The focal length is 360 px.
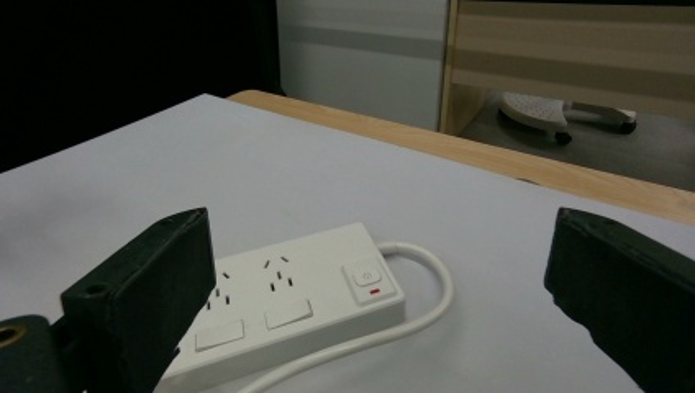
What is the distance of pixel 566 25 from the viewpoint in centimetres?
114.1

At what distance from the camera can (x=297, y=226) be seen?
1.098 feet

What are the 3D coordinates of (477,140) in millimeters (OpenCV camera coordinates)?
(607, -261, 1651)

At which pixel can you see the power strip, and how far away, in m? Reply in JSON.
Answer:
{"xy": [286, 298], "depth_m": 0.238}

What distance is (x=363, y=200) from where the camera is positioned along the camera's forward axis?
14.23 inches

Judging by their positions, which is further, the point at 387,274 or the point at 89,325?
the point at 387,274

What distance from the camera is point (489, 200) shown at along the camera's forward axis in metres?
0.348

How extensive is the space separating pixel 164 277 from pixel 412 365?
0.191 m

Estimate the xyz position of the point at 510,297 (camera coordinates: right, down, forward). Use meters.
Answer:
(0.119, 0.073, 0.257)

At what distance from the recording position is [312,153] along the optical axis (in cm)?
44.6

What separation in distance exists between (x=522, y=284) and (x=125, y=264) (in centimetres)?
27.0

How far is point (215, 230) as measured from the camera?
338 millimetres

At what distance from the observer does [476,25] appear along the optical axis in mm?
1276

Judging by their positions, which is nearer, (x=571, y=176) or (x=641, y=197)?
(x=641, y=197)

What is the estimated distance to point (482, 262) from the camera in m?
0.285

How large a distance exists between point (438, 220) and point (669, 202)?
0.239 metres

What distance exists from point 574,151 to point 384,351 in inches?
63.97

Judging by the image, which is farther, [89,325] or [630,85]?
[630,85]
